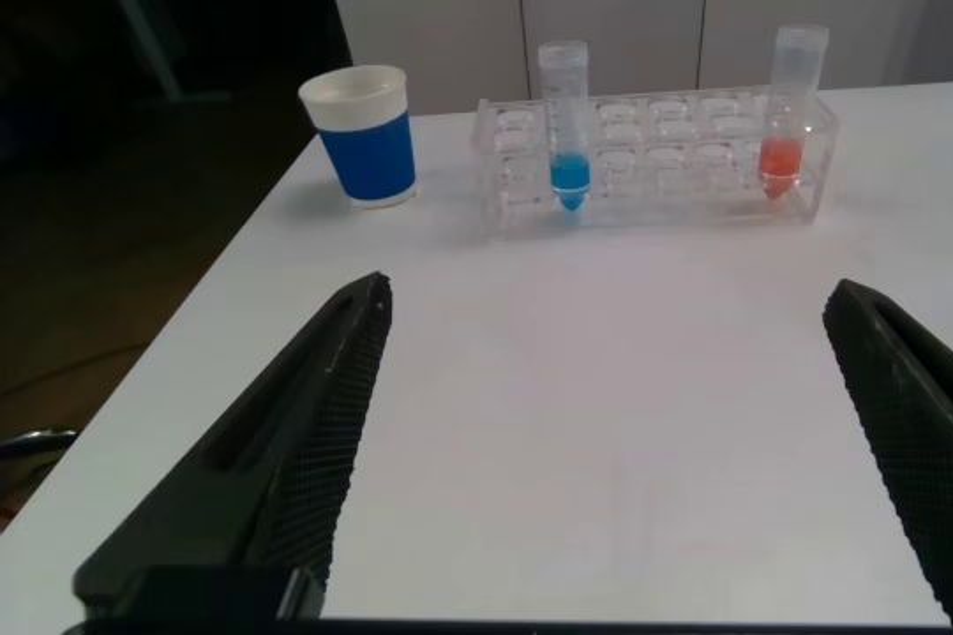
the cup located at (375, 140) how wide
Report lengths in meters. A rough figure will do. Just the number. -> 0.06
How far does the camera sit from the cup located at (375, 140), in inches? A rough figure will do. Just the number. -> 17
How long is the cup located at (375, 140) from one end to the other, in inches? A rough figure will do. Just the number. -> 4
